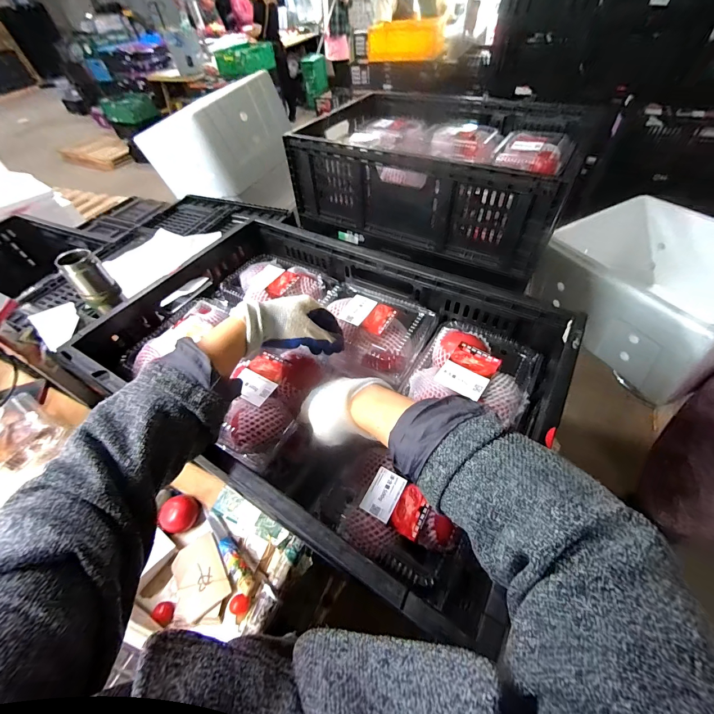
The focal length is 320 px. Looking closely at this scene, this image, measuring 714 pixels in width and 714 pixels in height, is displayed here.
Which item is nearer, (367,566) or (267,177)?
(367,566)

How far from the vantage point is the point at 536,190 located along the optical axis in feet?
1.70

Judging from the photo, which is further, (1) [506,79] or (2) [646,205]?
(1) [506,79]

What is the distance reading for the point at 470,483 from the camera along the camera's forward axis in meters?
0.24

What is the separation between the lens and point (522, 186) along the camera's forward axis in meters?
0.53

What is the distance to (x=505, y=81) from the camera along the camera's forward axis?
167.3 cm

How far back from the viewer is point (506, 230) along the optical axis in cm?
60.1

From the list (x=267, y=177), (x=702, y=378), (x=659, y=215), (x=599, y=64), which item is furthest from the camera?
(x=599, y=64)

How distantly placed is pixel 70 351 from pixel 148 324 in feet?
0.38

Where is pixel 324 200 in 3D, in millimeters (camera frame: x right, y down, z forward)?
(-80, -388, 795)

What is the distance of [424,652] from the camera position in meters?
0.20

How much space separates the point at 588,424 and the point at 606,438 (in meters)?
0.11

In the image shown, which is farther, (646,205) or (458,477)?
(646,205)

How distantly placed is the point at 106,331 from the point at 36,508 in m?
0.32

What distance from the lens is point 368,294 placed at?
23.65 inches

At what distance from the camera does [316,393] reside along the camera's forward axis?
1.288 feet

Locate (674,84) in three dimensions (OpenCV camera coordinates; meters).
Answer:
(1.343, -1.155, 1.358)

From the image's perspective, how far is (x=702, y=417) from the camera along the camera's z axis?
715mm

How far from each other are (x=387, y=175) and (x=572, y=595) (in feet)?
2.47

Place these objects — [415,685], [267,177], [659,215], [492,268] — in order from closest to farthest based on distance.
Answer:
[415,685], [492,268], [659,215], [267,177]

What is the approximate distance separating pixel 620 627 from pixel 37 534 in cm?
34.5

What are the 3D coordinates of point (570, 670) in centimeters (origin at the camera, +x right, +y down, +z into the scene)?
(10.3, 15.1, 15.4)

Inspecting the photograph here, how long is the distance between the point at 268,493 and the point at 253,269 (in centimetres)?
44.8
